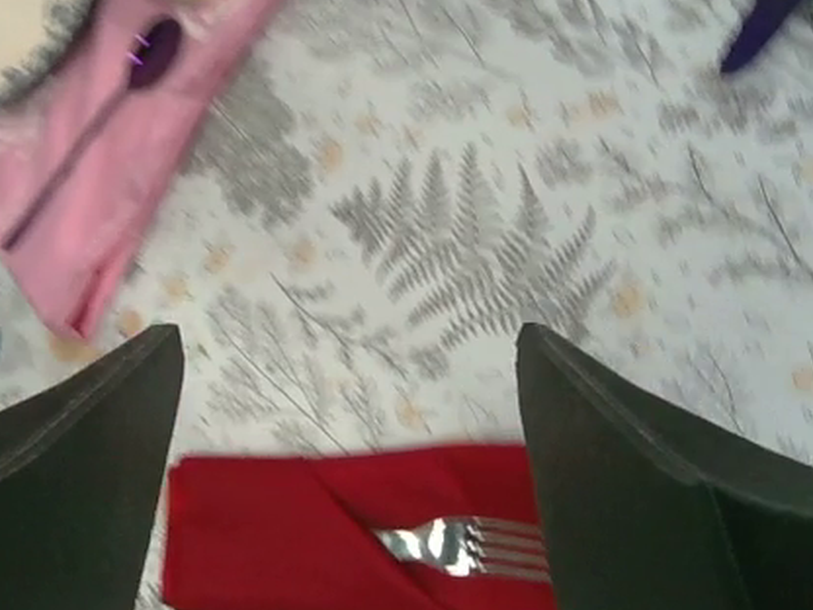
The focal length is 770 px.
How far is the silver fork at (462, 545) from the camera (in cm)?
35.2
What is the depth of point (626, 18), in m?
0.37
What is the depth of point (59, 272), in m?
0.52
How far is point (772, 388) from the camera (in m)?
0.32
